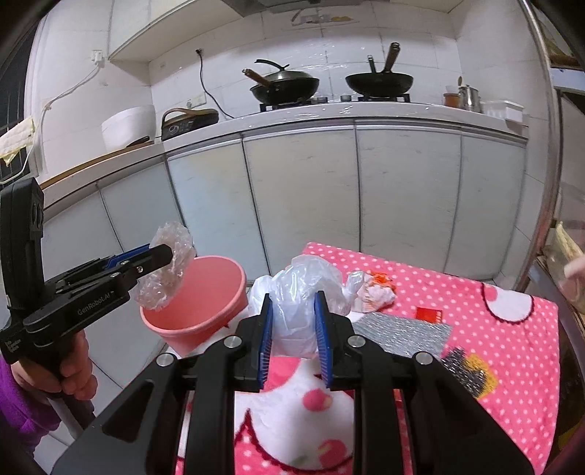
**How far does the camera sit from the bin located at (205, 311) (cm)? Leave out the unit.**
51.0

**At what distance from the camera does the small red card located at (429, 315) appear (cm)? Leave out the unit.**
23.8

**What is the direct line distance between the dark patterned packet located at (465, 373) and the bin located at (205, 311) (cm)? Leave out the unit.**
53.7

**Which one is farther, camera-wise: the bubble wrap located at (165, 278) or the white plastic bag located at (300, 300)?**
bubble wrap

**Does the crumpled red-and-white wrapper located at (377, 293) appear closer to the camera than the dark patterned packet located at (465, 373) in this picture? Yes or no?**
no

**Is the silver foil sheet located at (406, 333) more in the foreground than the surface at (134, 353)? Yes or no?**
yes

